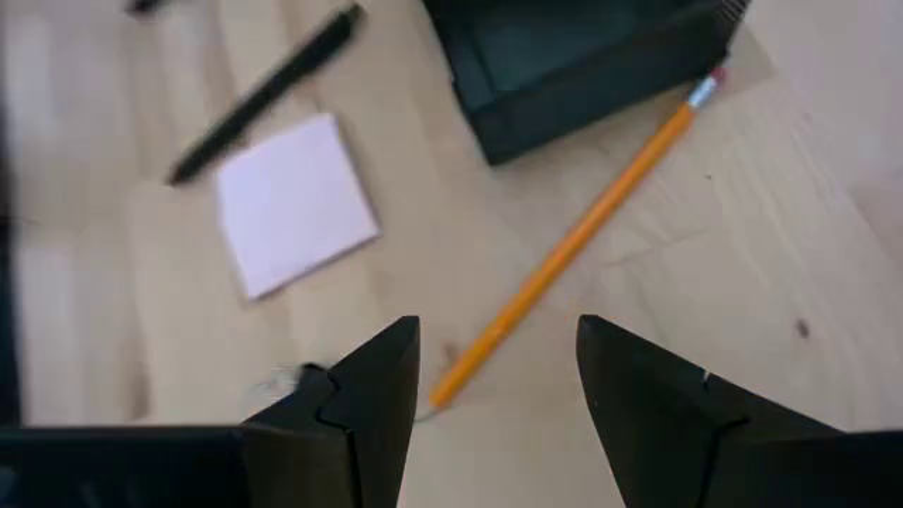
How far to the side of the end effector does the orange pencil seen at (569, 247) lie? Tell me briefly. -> Roughly 0.037 m to the right.
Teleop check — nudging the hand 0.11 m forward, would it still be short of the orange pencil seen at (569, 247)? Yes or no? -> no
